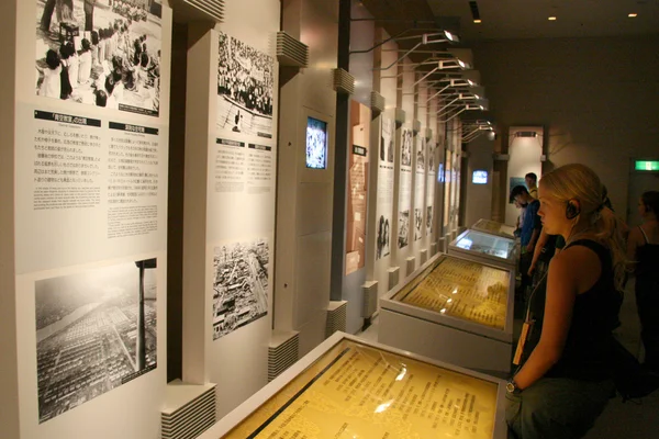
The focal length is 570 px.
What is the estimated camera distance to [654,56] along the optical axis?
58.1 ft

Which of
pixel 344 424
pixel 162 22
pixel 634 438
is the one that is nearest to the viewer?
pixel 344 424

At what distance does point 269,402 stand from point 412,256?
8.22 meters

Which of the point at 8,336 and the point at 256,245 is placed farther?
the point at 256,245

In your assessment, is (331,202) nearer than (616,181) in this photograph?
Yes

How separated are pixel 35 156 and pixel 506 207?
18.4 metres

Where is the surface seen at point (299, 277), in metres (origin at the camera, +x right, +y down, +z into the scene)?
(-0.26, 0.49, 4.83)

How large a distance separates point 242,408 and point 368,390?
0.61m

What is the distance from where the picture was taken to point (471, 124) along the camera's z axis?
51.3 feet

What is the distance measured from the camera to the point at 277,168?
4648 millimetres

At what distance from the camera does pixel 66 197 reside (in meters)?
2.28

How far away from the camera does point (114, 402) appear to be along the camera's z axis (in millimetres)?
2660

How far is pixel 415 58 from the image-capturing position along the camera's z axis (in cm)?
1095

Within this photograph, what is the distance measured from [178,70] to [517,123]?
17199 mm

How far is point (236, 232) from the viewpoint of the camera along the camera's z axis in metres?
3.73

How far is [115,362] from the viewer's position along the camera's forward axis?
104 inches

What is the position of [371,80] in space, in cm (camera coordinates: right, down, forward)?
(52, -170, 696)

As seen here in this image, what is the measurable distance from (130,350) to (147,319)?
0.18m

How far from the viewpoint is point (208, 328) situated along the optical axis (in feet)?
11.3

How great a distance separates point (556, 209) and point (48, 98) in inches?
77.5

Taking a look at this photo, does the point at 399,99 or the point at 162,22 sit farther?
the point at 399,99

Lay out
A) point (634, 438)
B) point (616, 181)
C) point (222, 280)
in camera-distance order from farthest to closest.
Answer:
point (616, 181) > point (634, 438) > point (222, 280)

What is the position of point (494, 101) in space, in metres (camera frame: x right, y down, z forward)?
(5.63, -4.02, 19.36)
